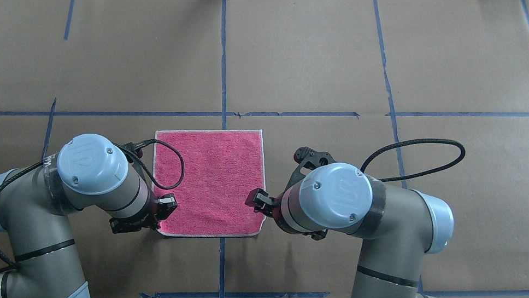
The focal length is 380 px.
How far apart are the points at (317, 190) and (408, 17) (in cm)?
77.2
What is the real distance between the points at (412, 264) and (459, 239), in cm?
42.1
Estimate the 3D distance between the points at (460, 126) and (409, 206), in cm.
54.3
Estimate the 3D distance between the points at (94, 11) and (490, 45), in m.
1.021
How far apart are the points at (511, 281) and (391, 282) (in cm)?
49.1
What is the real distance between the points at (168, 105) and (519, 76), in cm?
86.1
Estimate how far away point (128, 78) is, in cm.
93.0
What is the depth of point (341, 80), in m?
0.933
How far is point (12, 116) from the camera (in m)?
0.891
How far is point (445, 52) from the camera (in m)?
0.969
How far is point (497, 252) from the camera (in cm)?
78.9
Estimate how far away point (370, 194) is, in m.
0.447
